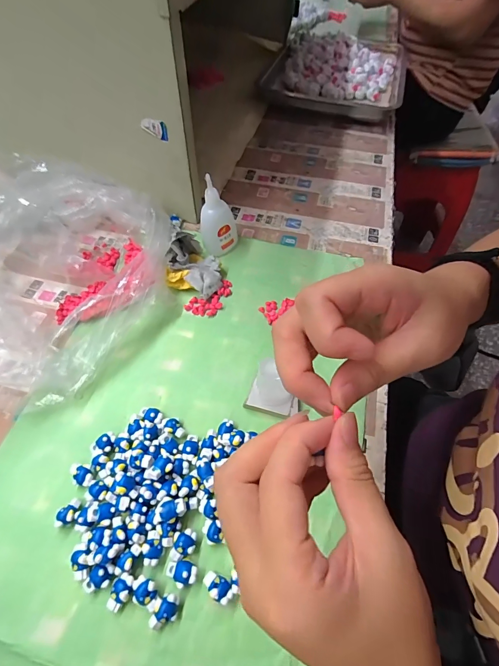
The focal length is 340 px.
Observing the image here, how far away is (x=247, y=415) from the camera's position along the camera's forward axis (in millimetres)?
311

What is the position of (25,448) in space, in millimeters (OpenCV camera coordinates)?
(-191, 98, 291)

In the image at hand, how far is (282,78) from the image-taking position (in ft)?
2.055

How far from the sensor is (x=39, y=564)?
247 millimetres

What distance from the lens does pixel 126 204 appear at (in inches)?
15.83

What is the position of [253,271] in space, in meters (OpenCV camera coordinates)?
(0.005, -0.074, 0.412)

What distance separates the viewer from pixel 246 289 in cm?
39.8

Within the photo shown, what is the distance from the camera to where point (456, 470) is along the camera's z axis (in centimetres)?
24.7

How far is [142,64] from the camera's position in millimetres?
327

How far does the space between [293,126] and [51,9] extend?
384 millimetres

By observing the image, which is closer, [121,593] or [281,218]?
[121,593]

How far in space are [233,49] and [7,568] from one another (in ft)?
2.821

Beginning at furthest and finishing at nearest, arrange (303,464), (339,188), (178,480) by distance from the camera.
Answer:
(339,188), (178,480), (303,464)

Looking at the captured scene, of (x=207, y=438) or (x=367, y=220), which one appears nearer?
(x=207, y=438)

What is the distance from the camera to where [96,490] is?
0.266 metres

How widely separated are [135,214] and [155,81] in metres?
0.135

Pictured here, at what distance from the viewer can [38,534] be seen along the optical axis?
0.258 m

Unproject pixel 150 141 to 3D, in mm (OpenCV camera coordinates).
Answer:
(-111, -214, 382)

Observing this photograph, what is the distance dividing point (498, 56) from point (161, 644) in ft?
3.397

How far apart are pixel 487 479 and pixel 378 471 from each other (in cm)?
9.7

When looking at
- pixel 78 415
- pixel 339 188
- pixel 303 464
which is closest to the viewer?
pixel 303 464

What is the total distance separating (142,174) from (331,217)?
249mm

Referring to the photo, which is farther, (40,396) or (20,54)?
(20,54)
